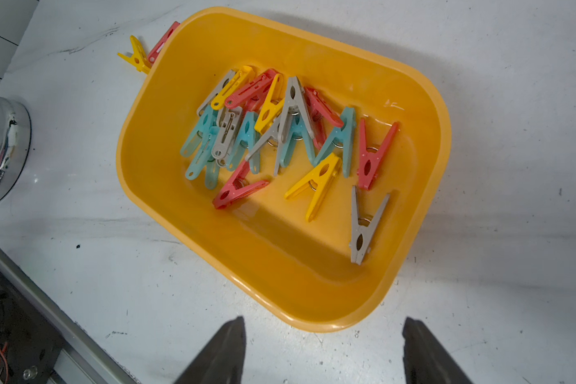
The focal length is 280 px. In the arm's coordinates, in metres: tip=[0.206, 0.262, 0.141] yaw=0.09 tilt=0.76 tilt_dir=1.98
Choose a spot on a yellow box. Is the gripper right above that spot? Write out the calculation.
Yellow box: at (285, 257)
Going straight down, the gripper lands at: (359, 304)
Gap right in the image: about -0.074 m
Gap up in the image: about 0.023 m
Image right, in the arm's axes = (cos(yaw), sin(yaw)) = (cos(0.09), sin(0.09)) = (0.996, 0.090)
Image up, in the arm's axes = (-sin(yaw), cos(yaw)) = (-0.090, 0.996)
Move = gap right * image right + gap up * image up = -0.074 * (0.996, 0.090) + 0.023 * (-0.090, 0.996) = (-0.076, 0.016) m
Target = tip + move = (0.206, 0.262) + (-0.076, 0.016) = (0.130, 0.278) m
Length of the move = sqrt((-0.076)^2 + 0.016^2) = 0.078 m
Lined up (within 0.02 m)? 0.078 >= 0.02, so no
